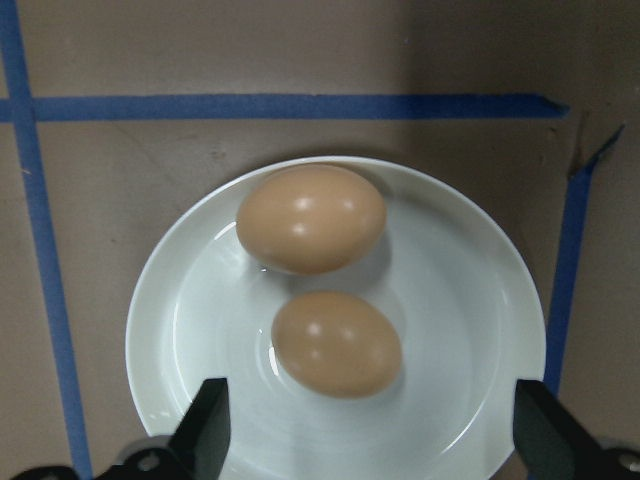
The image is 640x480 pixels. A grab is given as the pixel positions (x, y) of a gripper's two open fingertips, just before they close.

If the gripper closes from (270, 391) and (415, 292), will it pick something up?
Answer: Yes

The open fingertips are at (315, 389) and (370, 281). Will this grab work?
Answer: Yes

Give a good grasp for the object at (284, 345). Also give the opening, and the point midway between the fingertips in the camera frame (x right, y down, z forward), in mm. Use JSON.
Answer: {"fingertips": [[261, 394], [422, 285]], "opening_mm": 90, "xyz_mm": [7, 46, 207]}

